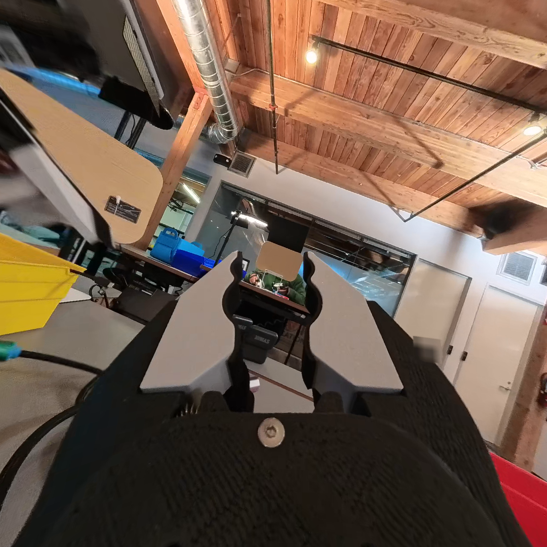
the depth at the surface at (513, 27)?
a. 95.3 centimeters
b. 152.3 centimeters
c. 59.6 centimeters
b. 152.3 centimeters
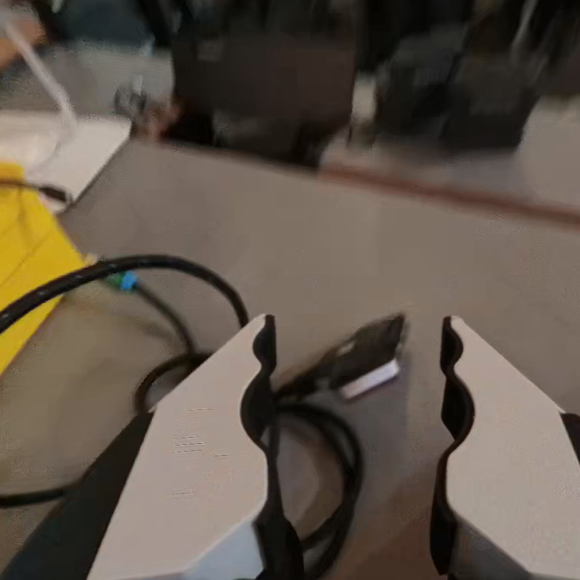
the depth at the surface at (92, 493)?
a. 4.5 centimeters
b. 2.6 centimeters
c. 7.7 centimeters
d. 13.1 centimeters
c. 7.7 centimeters
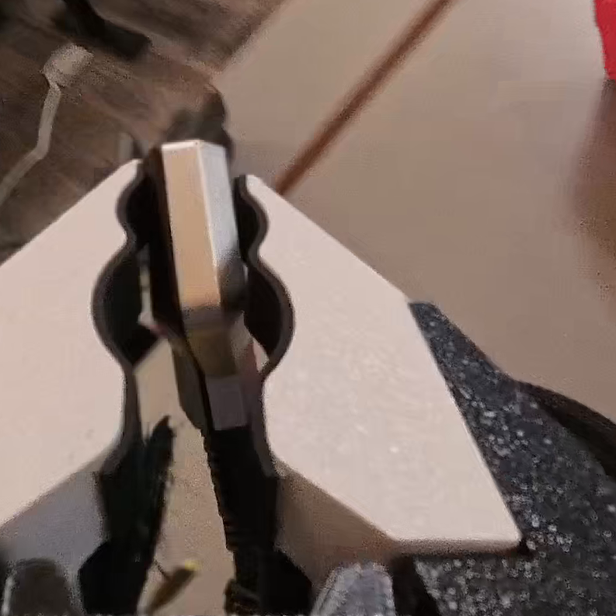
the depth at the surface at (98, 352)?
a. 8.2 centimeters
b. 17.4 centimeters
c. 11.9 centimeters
a. 8.2 centimeters
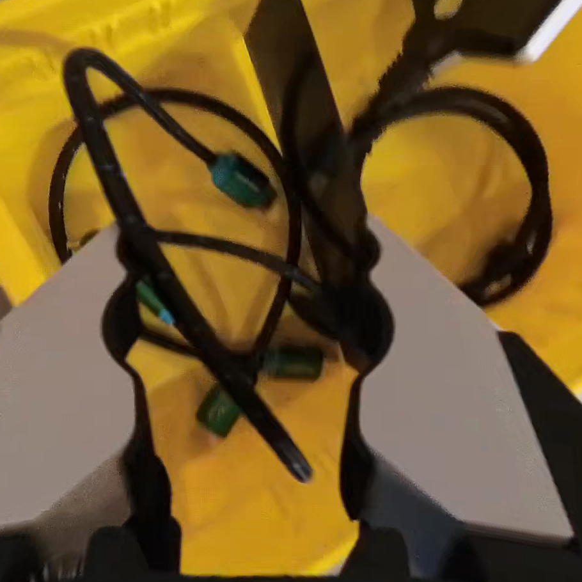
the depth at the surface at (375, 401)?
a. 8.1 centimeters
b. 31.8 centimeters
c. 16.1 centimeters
a. 8.1 centimeters
